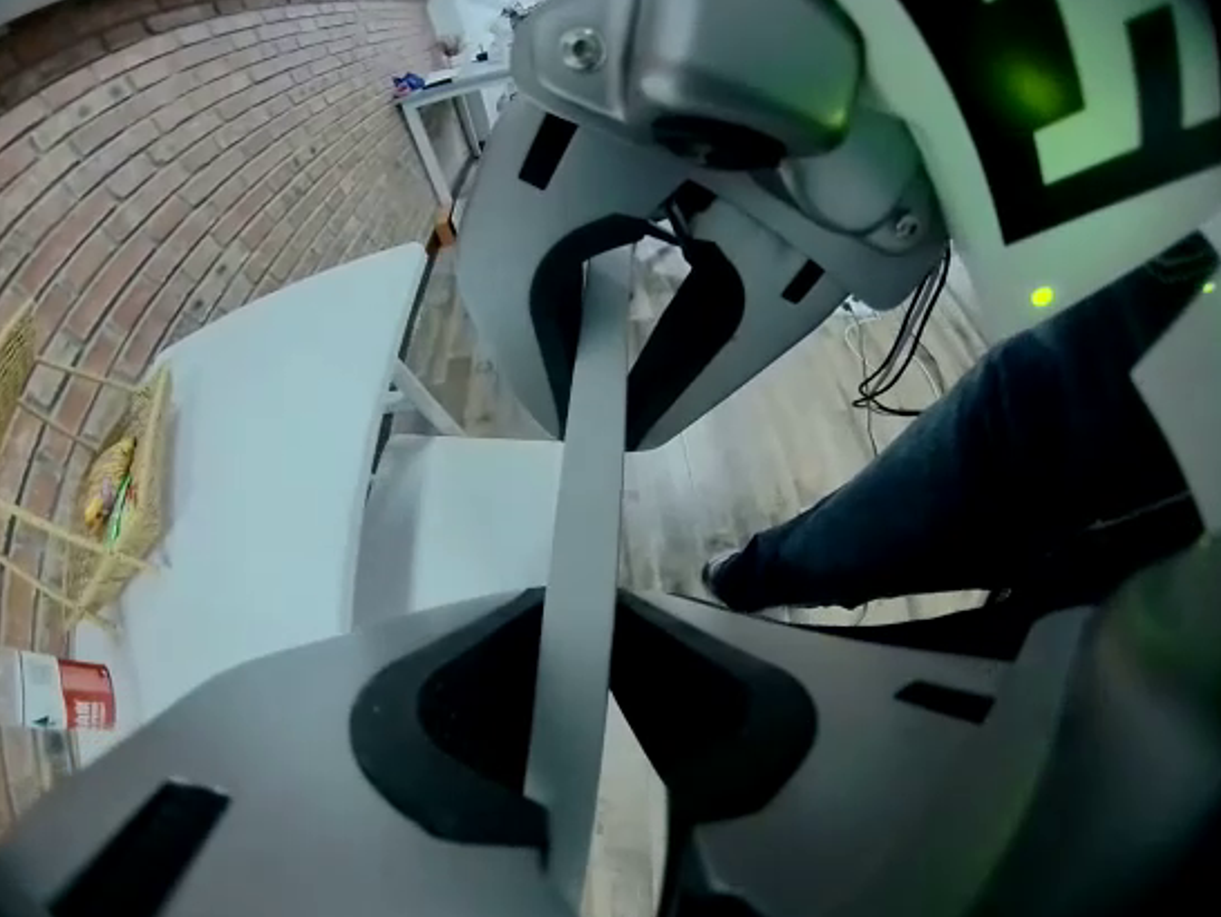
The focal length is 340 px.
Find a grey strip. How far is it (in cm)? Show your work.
Pixel: (584, 473)
Opposite edges: (549, 573), (616, 580)
Apparent size = √((616 − 549)² + (580 − 573)²) = 67 px
Physical size ≈ 1.8 cm
Distance = focal length × physical size ÷ apparent size = 340 × 1.8 ÷ 67 = 9.1 cm
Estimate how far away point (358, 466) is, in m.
0.211
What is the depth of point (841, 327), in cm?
109.3
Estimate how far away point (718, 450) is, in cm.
95.1
